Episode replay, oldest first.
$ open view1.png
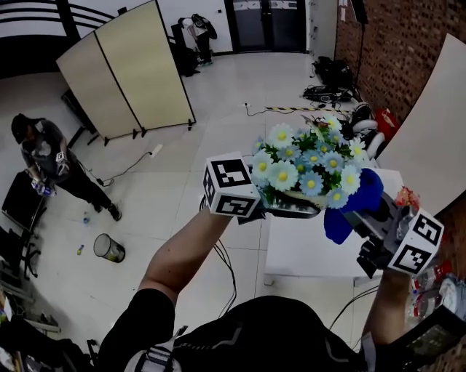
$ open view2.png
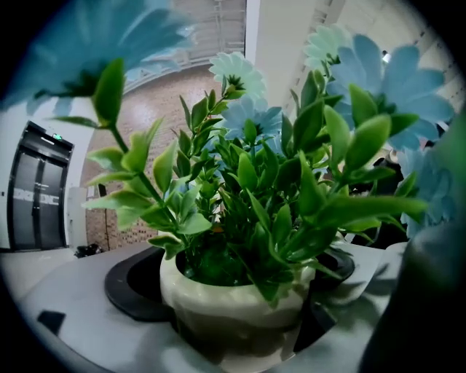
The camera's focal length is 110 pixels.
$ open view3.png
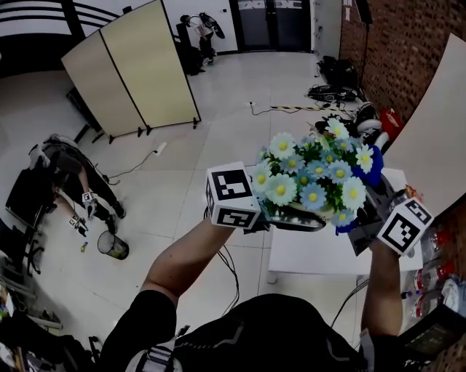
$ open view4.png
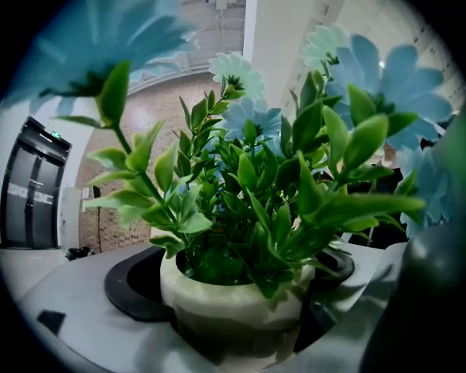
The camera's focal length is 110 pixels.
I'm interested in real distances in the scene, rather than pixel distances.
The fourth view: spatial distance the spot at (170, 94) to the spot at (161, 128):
1.35 meters
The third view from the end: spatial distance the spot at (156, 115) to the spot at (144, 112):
0.52 meters
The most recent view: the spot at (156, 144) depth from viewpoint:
1.80 meters
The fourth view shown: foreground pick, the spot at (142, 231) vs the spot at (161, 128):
the spot at (142, 231)
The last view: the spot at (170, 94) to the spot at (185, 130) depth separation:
0.34 meters
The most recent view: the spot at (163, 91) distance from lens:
2.27 meters
